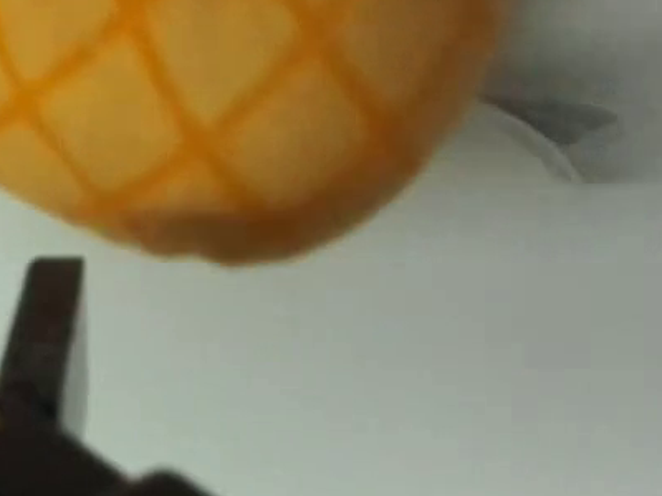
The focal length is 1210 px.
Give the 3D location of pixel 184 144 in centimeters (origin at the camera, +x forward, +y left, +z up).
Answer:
(16.5, 2.0, 1.4)

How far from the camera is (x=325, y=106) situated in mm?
165

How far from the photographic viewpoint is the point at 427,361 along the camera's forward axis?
26.1 centimetres

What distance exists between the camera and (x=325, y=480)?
0.905ft

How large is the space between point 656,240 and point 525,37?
5.1cm

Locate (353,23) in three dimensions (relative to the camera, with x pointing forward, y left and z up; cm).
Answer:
(16.2, -0.3, 3.0)

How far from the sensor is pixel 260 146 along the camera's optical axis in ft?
0.545

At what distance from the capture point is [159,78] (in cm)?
16.1

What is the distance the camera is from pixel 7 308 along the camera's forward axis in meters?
0.253

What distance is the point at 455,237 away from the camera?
0.248m

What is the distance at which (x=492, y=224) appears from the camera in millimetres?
246

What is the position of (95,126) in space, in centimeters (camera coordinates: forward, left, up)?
(16.4, 3.3, 1.7)

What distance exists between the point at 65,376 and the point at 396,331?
0.135 meters

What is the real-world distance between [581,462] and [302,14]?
0.148m

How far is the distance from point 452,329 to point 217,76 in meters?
0.112

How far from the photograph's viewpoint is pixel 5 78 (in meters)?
0.163
